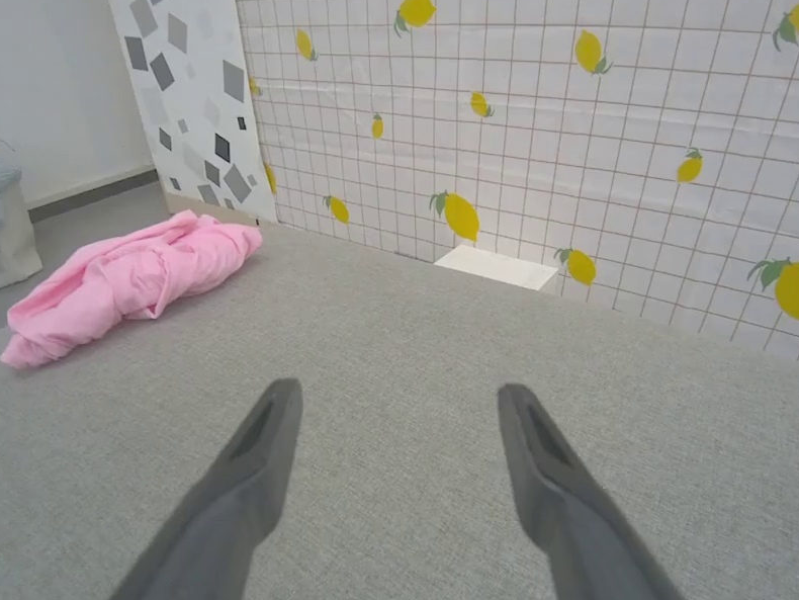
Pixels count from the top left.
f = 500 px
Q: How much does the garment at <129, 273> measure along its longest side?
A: 22.4 cm
